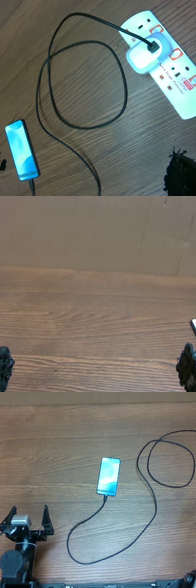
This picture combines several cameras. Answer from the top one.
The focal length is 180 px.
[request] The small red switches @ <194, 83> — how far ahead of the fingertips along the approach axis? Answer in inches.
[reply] ~7.9 in
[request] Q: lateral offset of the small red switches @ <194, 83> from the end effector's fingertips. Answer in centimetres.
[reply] 17.7 cm to the right
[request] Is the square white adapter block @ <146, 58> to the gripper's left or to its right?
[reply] Right
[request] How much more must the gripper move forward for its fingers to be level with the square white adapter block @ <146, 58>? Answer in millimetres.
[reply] ~217 mm
